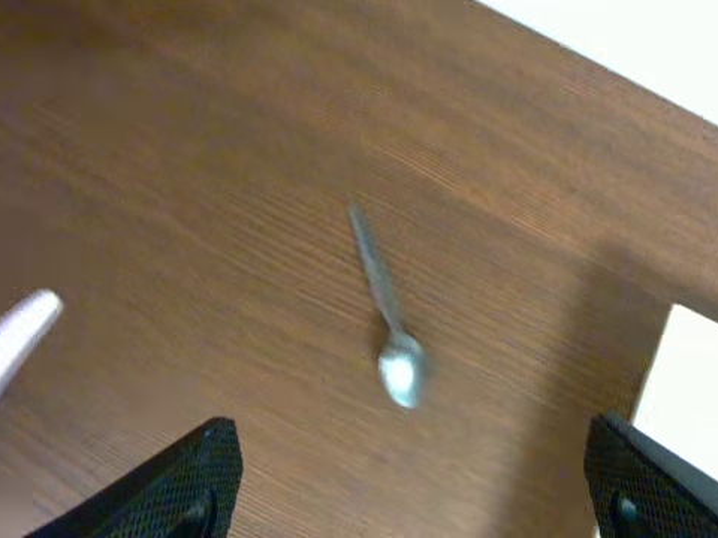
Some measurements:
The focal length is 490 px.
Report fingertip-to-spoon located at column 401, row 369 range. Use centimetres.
19.6 cm

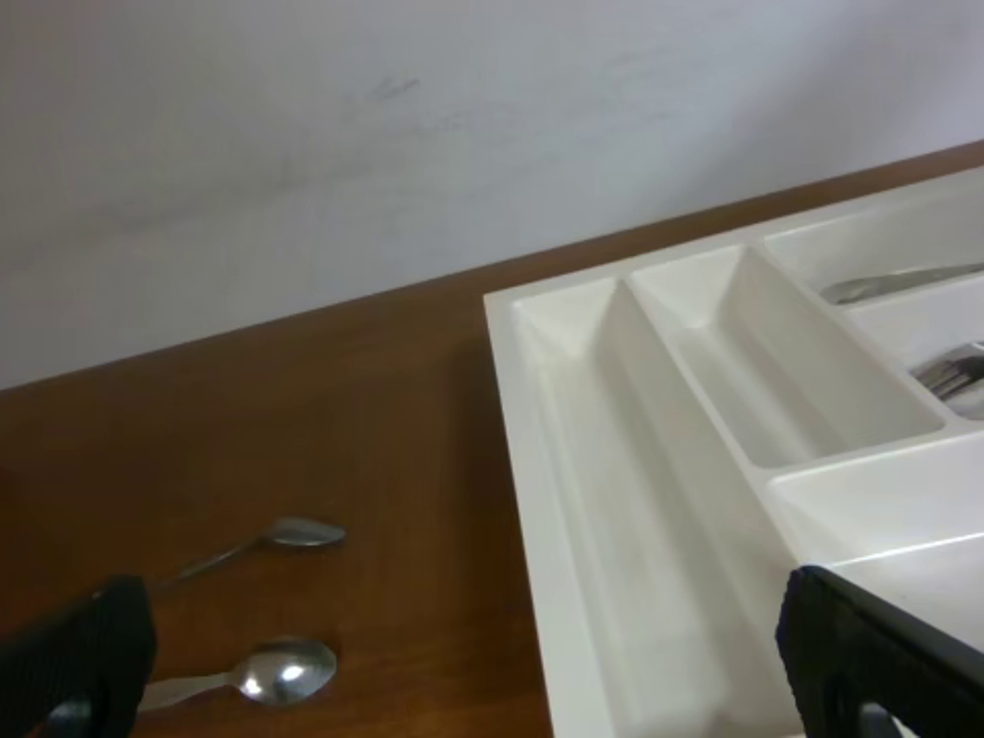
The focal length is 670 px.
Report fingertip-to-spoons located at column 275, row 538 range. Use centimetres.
29.6 cm

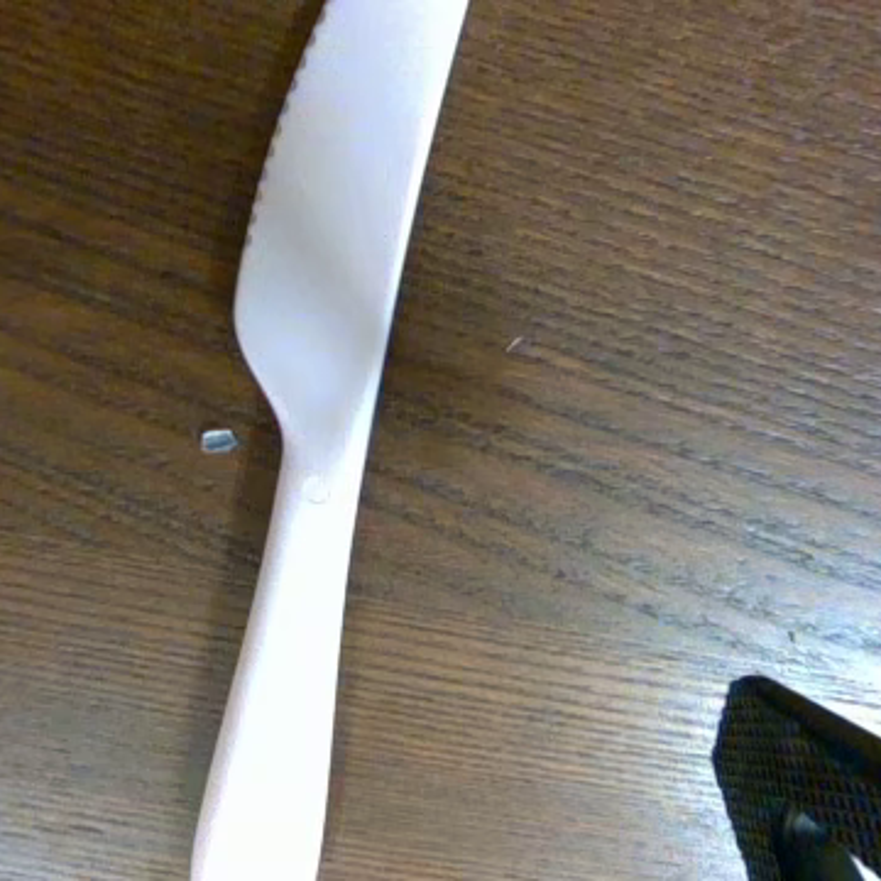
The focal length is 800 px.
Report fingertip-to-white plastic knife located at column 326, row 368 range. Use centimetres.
4.9 cm

